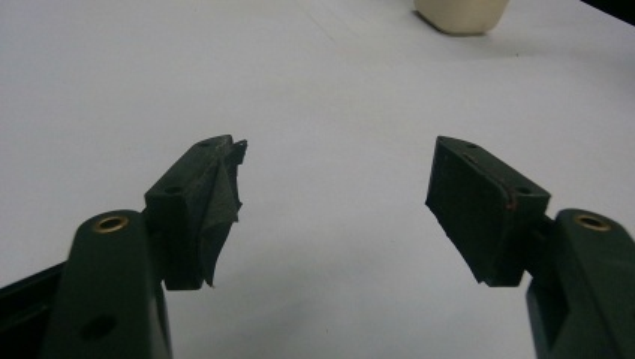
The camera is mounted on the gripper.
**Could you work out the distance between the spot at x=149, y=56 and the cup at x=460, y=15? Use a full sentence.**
Measured point to point, the spot at x=149, y=56 and the cup at x=460, y=15 are 30.2cm apart.

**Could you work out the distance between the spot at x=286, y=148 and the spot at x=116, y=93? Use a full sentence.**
Measured point to point, the spot at x=286, y=148 and the spot at x=116, y=93 are 11.7cm apart.

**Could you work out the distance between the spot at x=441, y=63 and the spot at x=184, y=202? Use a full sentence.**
Measured point to point, the spot at x=441, y=63 and the spot at x=184, y=202 are 30.2cm apart.

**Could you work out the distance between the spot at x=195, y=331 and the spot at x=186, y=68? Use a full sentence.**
Measured point to point, the spot at x=195, y=331 and the spot at x=186, y=68 are 18.9cm apart.

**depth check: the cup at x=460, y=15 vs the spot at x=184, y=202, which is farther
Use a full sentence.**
Ranking the cup at x=460, y=15 and the spot at x=184, y=202 by depth, the farther comes out as the cup at x=460, y=15.

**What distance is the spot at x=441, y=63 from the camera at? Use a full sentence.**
The spot at x=441, y=63 appears at a camera distance of 31.0cm.

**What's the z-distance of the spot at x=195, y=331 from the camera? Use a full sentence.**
The spot at x=195, y=331 sits 12.1cm from the camera.

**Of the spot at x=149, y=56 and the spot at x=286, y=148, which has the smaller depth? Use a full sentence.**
In the comparison between the spot at x=149, y=56 and the spot at x=286, y=148, the closer to the camera is the spot at x=286, y=148.

